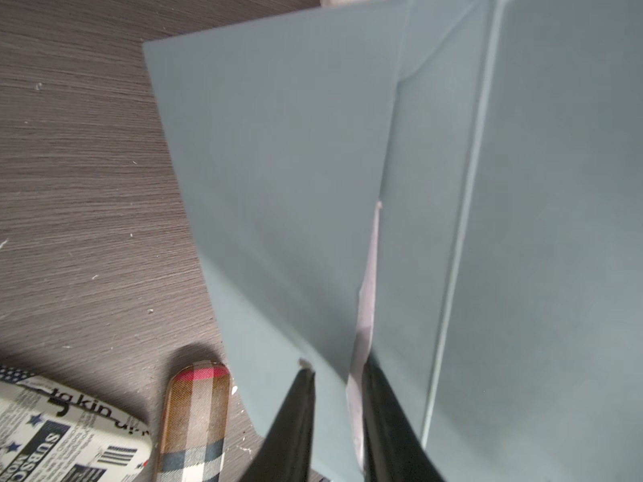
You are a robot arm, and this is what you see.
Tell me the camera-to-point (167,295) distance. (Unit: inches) 11.0
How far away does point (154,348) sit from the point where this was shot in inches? 10.9
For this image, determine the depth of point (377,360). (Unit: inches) 3.6
